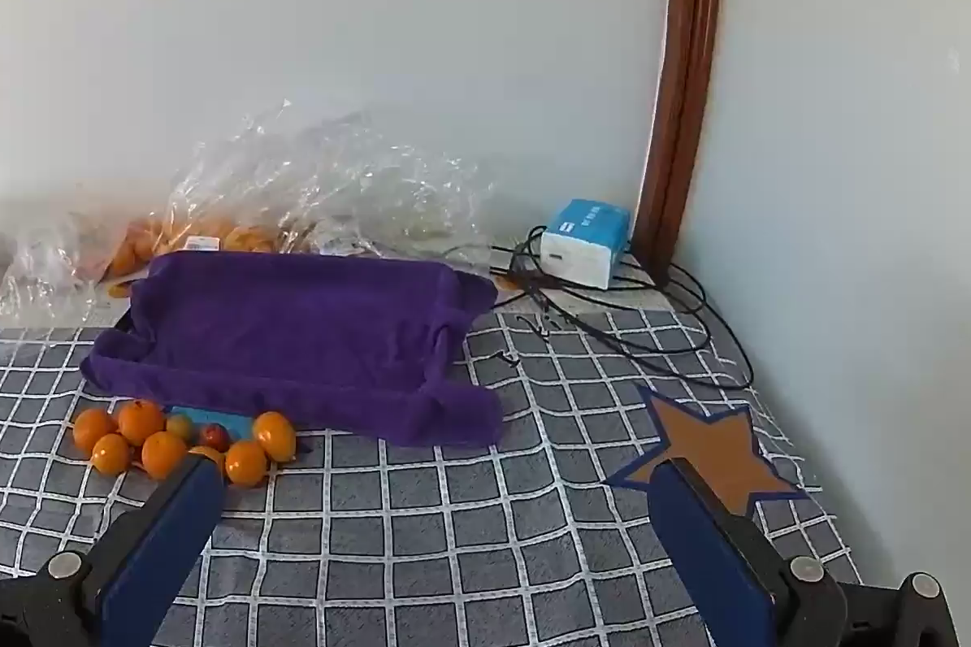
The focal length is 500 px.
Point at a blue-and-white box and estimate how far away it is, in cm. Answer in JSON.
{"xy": [581, 244], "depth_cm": 56.4}
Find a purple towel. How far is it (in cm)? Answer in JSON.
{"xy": [342, 343], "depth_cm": 47.7}
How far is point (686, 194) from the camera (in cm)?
65.5
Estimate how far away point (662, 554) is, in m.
0.293
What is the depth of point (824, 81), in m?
0.354
